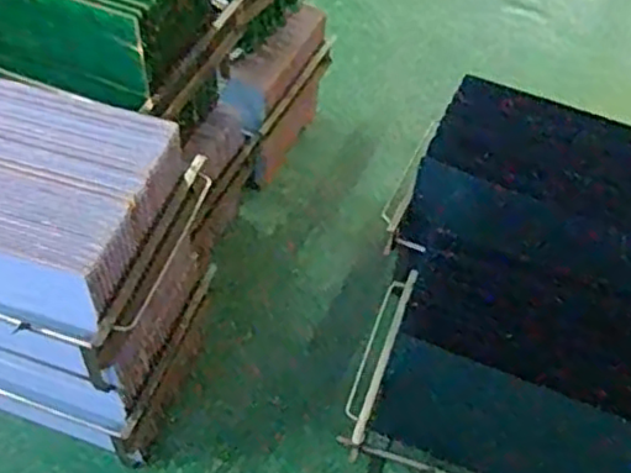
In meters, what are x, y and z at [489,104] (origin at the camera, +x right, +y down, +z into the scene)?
(0.387, -0.290, 1.789)

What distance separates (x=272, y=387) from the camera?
1.749 m

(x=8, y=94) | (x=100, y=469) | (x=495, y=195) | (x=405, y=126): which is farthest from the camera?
(x=405, y=126)

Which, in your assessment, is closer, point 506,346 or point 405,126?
point 506,346

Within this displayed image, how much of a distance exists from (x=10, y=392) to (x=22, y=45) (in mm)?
725

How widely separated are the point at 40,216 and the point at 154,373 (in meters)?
0.463

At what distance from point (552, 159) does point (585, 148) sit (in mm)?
71

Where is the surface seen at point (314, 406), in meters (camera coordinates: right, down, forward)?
(-0.004, 0.389, 1.708)

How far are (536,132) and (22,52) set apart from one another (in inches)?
43.93

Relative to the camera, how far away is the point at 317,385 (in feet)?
5.704

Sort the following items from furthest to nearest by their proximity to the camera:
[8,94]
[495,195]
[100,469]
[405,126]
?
[405,126] > [495,195] > [100,469] > [8,94]

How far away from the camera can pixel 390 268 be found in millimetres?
1813

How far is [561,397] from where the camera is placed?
1649 mm

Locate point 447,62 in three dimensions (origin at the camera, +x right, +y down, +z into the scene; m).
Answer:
(0.450, -0.592, 2.759)

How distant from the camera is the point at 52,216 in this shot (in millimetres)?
1174

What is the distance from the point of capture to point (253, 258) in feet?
6.392

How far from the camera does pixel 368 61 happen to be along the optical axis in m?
2.791

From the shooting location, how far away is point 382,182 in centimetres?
218.7

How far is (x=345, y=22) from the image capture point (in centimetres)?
285.8

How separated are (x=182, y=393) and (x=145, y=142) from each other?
71.6 centimetres

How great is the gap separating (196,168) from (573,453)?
3.192 feet

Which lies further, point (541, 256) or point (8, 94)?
point (541, 256)
